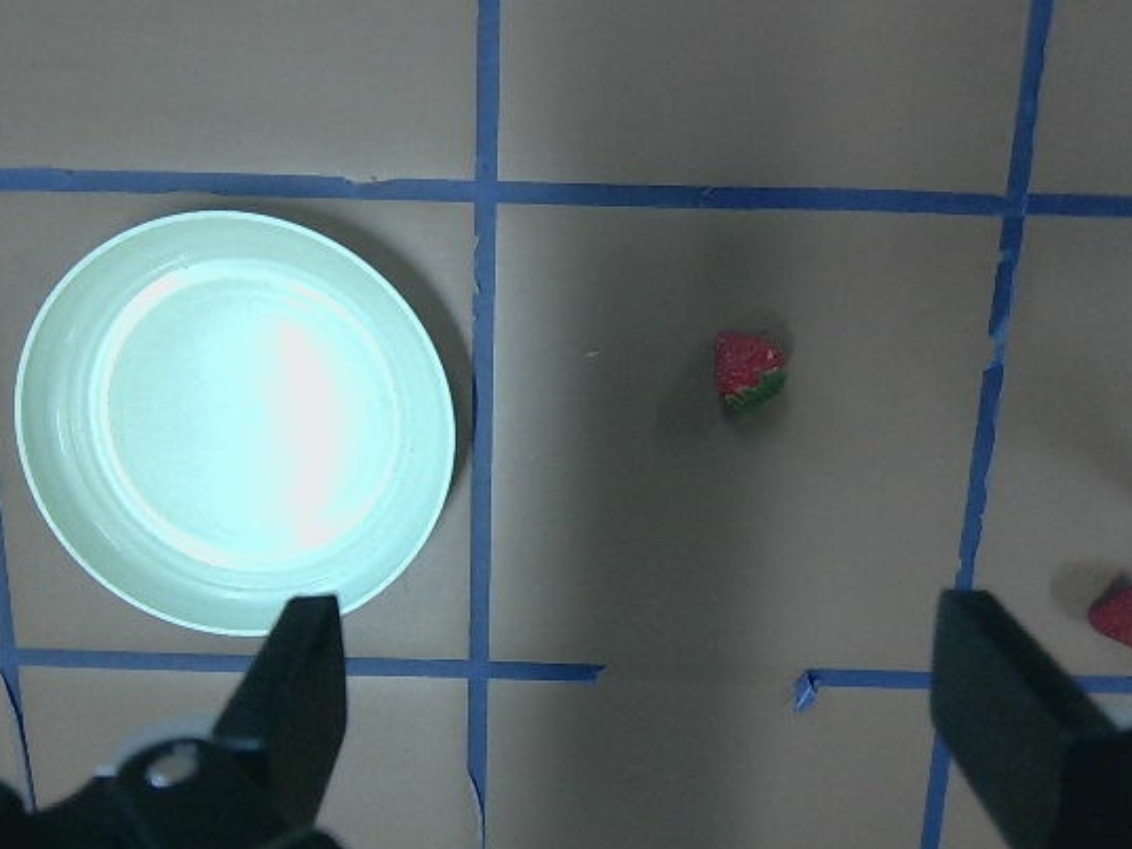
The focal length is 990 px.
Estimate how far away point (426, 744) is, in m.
0.50
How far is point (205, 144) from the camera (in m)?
0.44
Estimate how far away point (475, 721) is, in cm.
50.1
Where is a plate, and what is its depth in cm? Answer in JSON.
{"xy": [237, 418], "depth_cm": 46.3}
